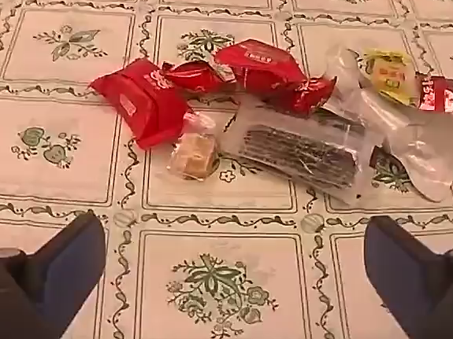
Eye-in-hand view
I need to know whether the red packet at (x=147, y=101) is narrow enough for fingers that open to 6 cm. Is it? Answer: yes
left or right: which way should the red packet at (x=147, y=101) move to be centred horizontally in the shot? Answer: right
